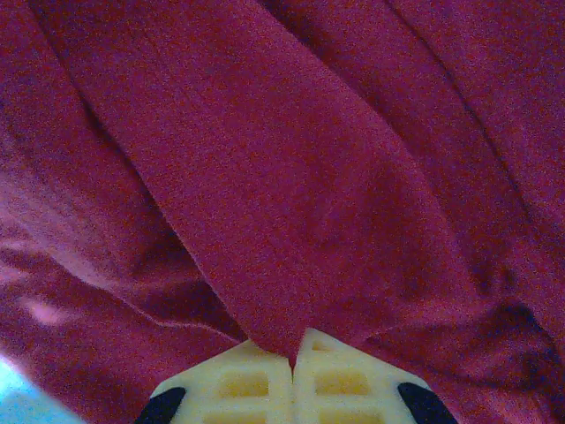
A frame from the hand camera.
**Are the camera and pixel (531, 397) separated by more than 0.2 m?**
No

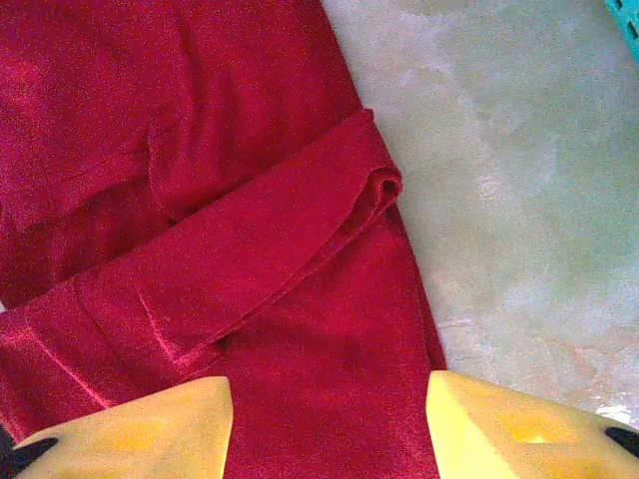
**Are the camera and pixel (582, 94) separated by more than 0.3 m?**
No

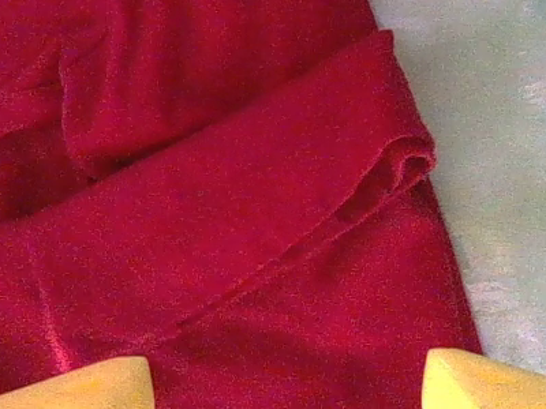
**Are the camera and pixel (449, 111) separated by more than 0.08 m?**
Yes

